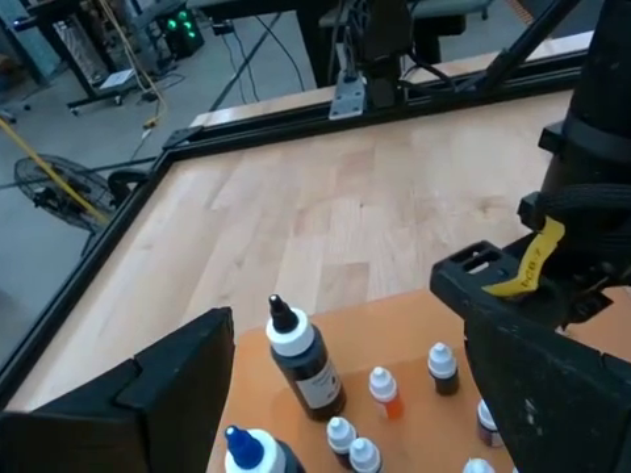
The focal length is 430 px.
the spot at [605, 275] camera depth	20.7 cm
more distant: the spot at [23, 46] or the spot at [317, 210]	The spot at [23, 46]
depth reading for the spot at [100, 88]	421.8 cm
